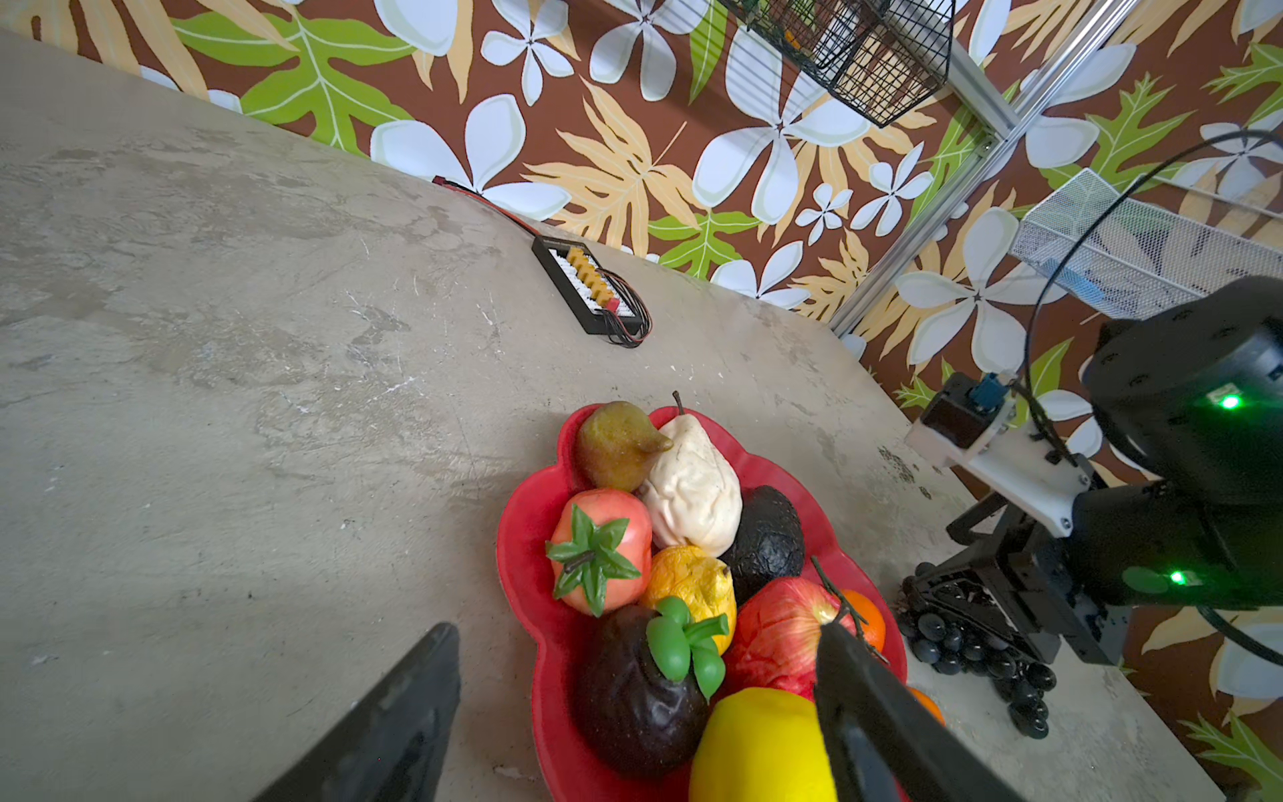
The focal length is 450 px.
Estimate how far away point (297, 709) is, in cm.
17.1
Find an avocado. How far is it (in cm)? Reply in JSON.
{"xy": [764, 555], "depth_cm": 27.9}
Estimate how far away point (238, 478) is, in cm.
21.3
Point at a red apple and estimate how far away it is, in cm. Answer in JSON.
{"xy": [772, 649], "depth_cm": 22.4}
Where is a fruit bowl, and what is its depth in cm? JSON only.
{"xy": [577, 775], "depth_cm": 16.4}
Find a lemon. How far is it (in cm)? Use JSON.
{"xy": [688, 575], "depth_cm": 23.1}
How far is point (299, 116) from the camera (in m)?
0.461
